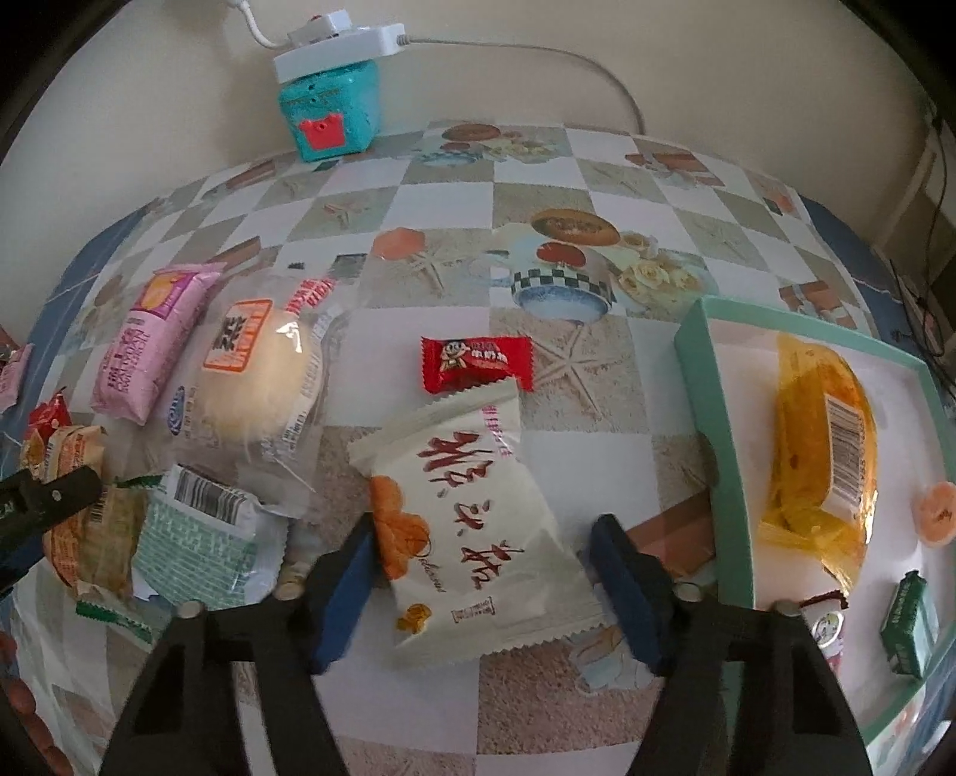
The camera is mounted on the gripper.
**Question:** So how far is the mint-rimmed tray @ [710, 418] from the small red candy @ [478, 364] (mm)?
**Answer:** 92 mm

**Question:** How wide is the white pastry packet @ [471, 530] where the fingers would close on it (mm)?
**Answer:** 52 mm

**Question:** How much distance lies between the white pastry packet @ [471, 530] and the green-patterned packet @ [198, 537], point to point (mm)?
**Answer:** 95 mm

